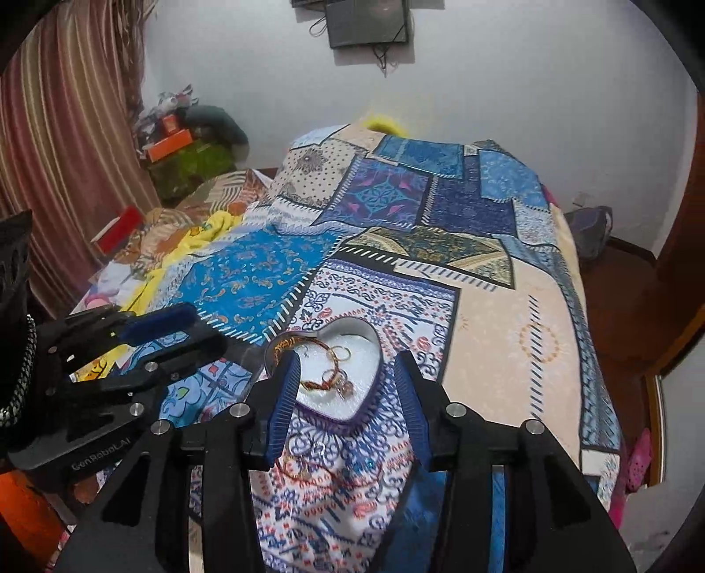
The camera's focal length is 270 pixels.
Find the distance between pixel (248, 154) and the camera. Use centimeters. Roughly 163.8 cm.
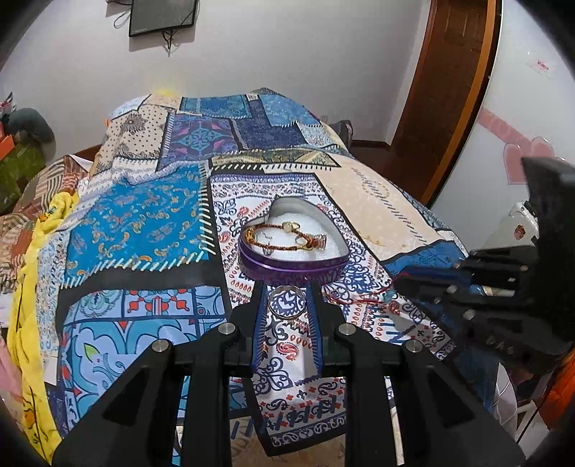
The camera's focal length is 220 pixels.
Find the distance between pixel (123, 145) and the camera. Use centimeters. Roughly 39.8 cm.
